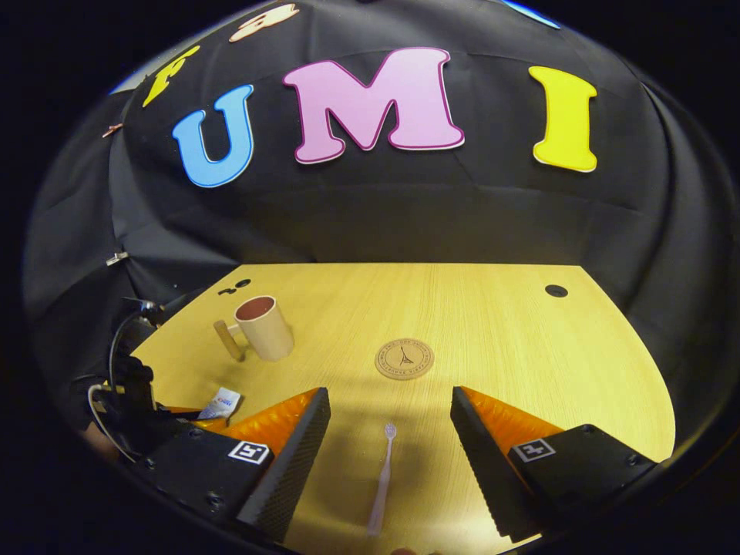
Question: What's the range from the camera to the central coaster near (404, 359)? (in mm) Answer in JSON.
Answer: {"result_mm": 335}

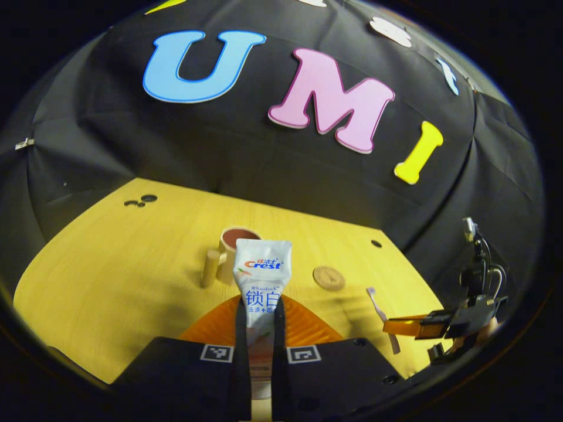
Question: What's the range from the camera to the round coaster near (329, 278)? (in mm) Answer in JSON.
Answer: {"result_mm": 418}

